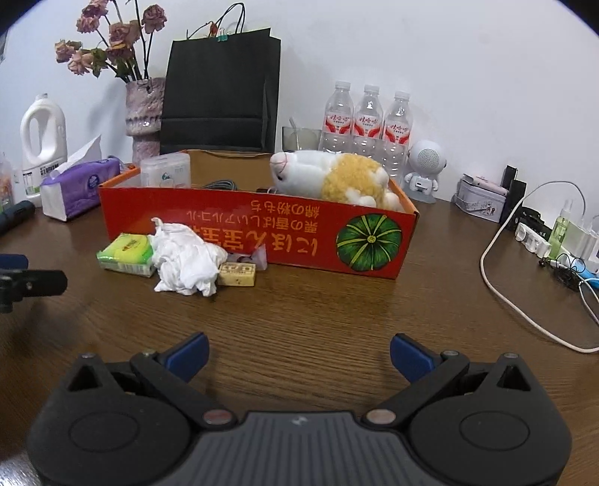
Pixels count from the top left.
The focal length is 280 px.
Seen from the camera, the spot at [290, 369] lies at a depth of 168 millimeters.
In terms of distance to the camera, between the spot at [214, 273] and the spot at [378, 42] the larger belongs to the spot at [378, 42].
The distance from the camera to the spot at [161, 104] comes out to 532 millimeters.
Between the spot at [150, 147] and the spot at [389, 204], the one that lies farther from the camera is the spot at [150, 147].
